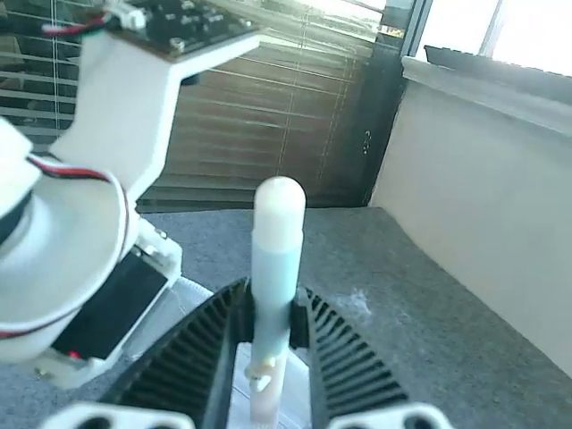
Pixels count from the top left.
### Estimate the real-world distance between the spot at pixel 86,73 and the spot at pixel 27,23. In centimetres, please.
47.5 cm.

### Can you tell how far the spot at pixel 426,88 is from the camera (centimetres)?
62.5 cm.

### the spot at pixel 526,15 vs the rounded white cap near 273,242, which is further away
The spot at pixel 526,15.

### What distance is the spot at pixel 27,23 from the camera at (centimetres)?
47.6 cm.

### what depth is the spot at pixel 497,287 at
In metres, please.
0.529 m.

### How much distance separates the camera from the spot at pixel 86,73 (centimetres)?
12.1 cm.

